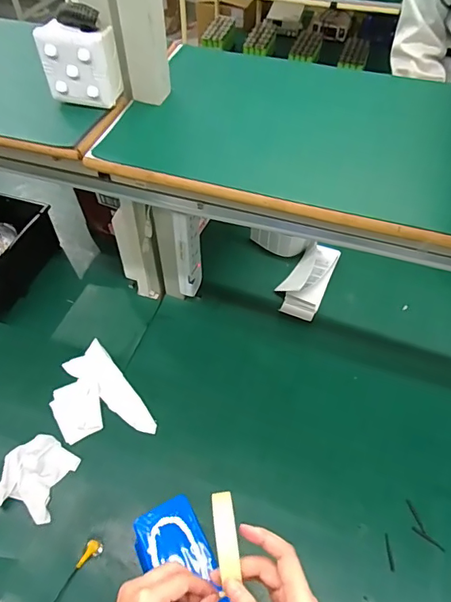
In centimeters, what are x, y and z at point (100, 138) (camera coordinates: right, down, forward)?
(-15.5, -20.2, 55.1)

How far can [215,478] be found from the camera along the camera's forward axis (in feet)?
2.476

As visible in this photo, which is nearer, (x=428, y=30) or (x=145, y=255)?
(x=145, y=255)

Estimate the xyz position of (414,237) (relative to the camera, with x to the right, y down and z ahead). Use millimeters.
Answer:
(196, -65, 462)

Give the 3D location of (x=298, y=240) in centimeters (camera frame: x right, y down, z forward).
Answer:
(16.9, -13.9, 102.5)

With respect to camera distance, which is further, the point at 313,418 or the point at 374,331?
the point at 374,331

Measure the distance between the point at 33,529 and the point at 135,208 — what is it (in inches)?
21.23

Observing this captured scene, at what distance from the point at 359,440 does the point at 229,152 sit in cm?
52.8

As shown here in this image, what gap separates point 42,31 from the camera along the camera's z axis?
1.730 feet

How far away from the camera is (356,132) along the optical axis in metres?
0.582

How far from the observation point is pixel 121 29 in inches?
21.08

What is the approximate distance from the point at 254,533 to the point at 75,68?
1.847 ft

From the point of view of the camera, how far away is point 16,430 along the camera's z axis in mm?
777

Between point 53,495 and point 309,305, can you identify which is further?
point 309,305

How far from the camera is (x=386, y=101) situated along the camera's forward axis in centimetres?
58.1

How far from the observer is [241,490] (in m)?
0.748

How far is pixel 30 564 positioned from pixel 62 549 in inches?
1.87

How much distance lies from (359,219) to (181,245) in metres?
0.394

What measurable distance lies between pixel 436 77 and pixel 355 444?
88.3 cm

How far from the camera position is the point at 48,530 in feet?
2.262

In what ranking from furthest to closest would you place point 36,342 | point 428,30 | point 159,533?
1. point 428,30
2. point 36,342
3. point 159,533

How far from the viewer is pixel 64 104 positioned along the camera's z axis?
0.591m

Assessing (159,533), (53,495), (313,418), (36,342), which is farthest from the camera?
(36,342)
